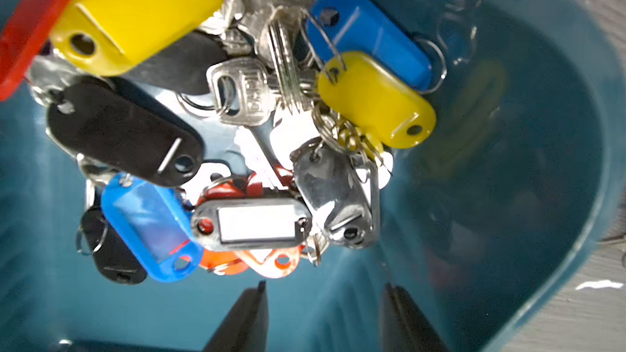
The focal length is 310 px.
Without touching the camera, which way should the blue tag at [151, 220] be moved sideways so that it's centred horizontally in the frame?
Right
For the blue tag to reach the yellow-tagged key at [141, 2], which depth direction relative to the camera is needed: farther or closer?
Closer
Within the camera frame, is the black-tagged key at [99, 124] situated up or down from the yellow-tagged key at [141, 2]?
Down
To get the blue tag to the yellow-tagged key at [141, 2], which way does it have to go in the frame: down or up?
Up
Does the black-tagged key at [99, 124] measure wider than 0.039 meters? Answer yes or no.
No
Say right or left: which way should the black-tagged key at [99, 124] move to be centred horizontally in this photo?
Right
